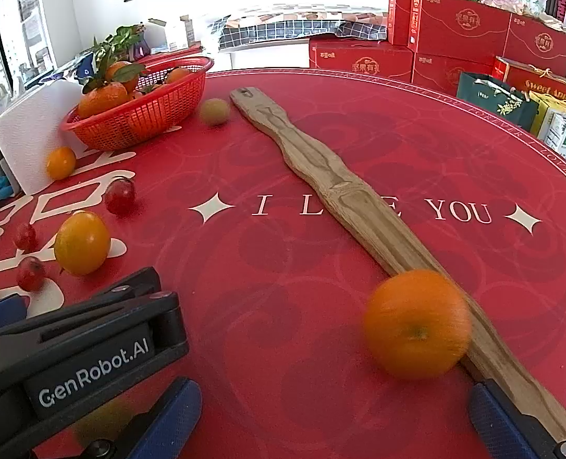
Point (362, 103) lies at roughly 288 mm from the camera.
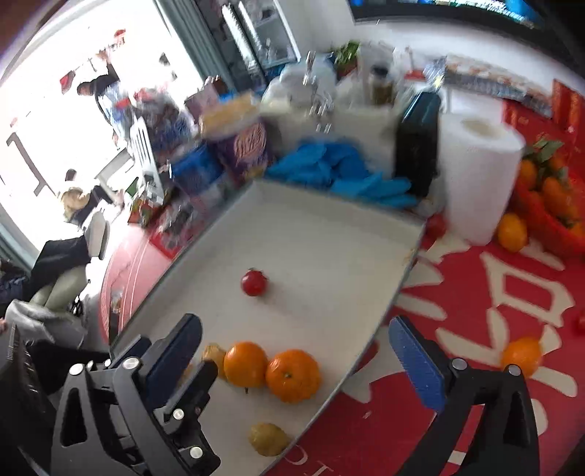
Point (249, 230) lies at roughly 257 mm from the camera.
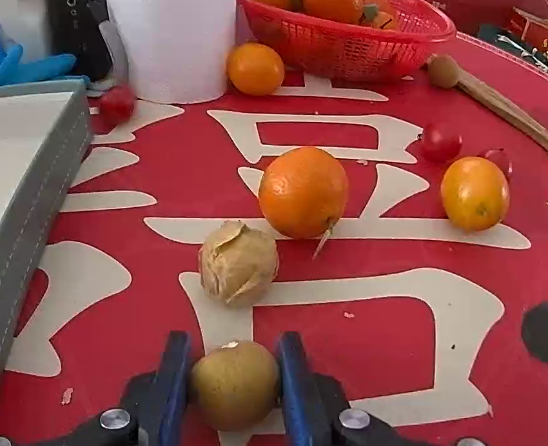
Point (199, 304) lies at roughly 136 mm from the camera.
